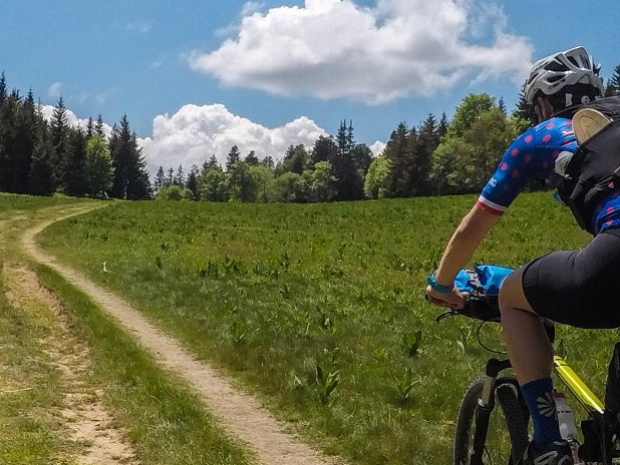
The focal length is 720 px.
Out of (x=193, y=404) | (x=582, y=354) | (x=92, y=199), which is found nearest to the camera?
(x=193, y=404)

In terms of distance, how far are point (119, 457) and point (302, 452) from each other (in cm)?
179

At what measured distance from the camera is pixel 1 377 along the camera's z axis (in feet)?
31.9

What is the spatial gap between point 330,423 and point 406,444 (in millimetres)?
1210

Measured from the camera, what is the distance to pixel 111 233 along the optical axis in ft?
110

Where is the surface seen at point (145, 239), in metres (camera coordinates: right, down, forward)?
(-6.68, 0.21, 31.22)

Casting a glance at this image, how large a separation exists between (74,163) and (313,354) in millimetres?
76386

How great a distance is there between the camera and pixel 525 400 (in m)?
3.99

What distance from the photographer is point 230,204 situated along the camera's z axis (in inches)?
2218

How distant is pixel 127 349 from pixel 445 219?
3107 cm

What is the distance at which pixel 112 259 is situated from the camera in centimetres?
2476

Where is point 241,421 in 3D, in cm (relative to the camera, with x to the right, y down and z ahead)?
(-77, 220, 883)

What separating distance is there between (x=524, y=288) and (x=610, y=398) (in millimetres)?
701

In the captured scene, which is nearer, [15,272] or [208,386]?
[208,386]

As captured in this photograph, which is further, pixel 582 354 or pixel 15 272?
pixel 15 272

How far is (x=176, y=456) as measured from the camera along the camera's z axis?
7.07 metres

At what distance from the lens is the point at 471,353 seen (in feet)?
37.8

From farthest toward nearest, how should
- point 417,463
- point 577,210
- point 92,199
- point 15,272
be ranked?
1. point 92,199
2. point 15,272
3. point 417,463
4. point 577,210

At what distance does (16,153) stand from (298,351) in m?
53.8

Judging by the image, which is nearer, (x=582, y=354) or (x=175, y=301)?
(x=582, y=354)

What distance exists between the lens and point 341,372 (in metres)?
10.4

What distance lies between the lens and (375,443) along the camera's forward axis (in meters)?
7.59

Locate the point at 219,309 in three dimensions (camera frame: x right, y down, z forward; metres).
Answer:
(-1.81, 1.55, 15.37)
